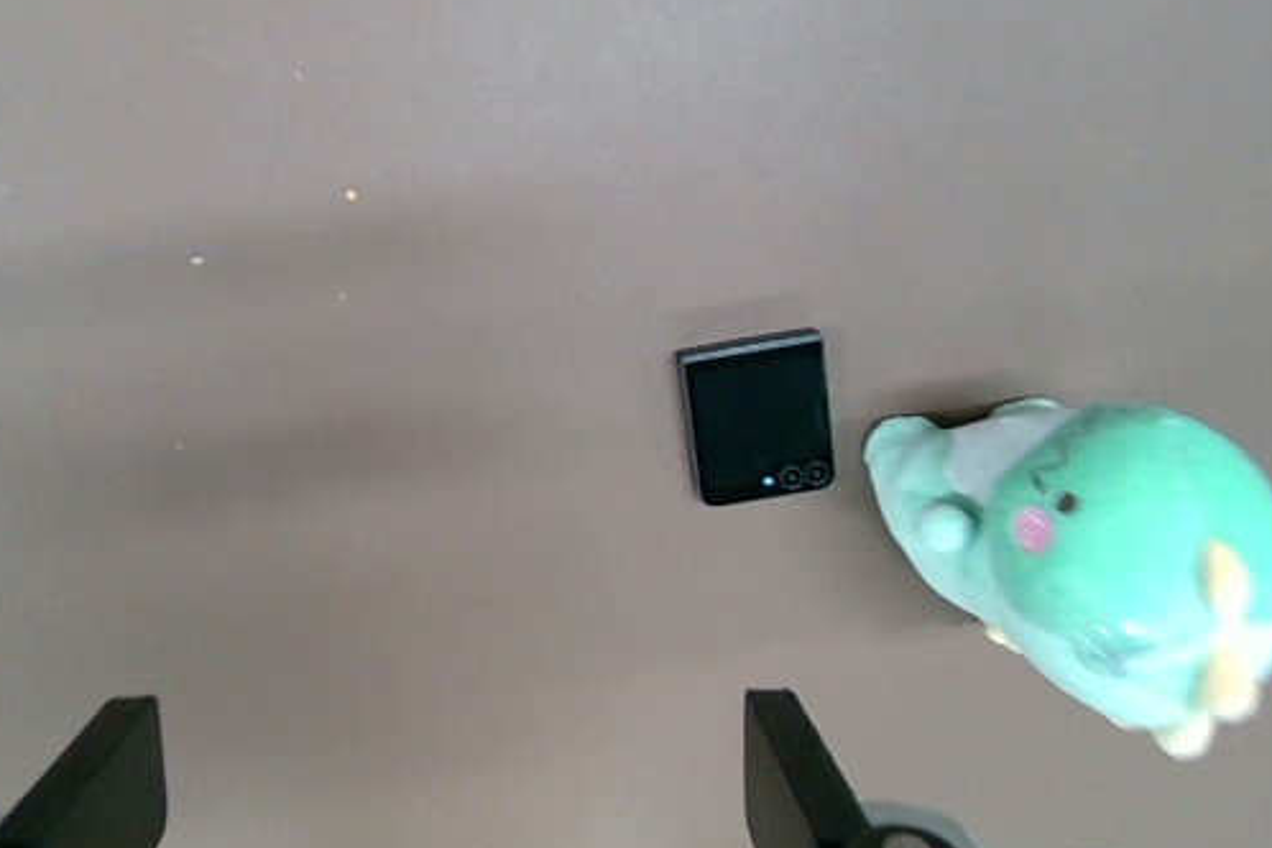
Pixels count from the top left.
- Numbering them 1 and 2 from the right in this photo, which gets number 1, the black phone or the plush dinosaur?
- the plush dinosaur
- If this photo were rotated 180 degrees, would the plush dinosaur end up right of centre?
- no
